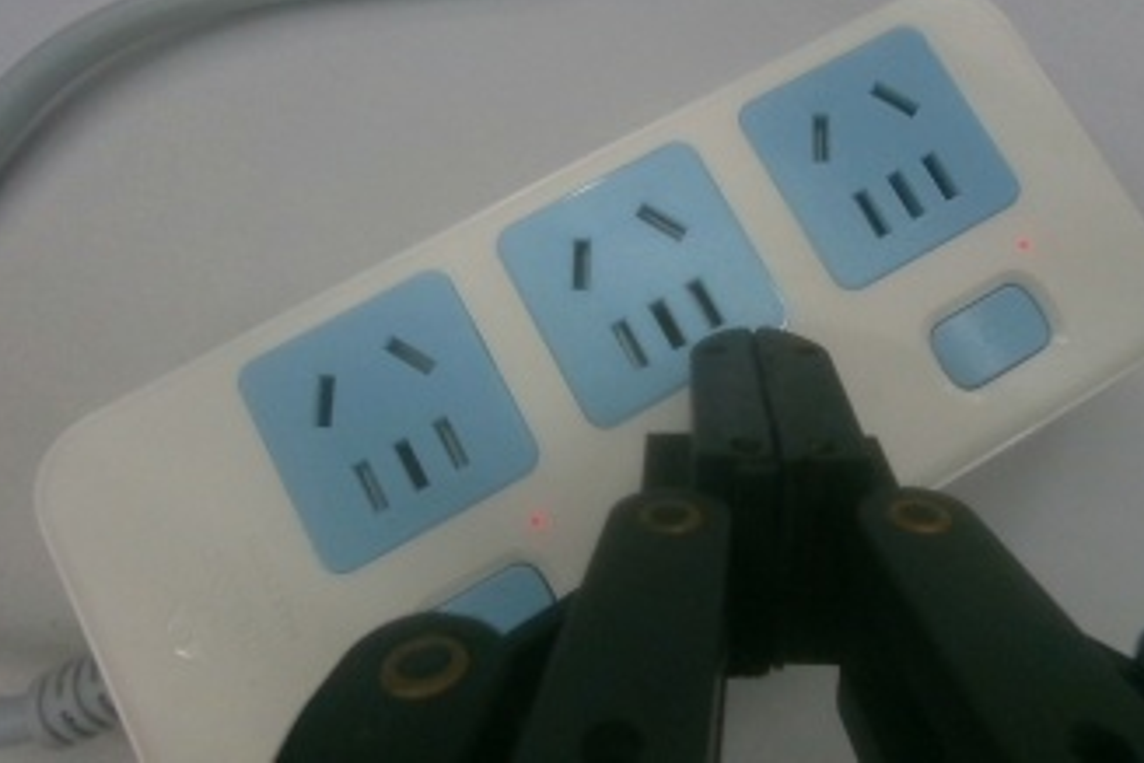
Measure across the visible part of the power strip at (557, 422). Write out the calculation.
Physical size ~ 16.5 cm
Edges: (97, 653), (1095, 154)
Size in pixels = sqrt((1095 - 97)**2 + (653 - 154)**2) = 1116 px
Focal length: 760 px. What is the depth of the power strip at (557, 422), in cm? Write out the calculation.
Depth = focal length * physical size / size in pixels = 760 * 16.5 / 1116 = 11.2 cm
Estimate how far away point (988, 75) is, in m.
0.123
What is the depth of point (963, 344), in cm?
11.5
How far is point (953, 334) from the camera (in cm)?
11.5
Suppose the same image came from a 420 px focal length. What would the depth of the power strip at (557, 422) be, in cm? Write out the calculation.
Depth = focal length * physical size / size in pixels = 420 * 16.5 / 1116 = 6.2 cm
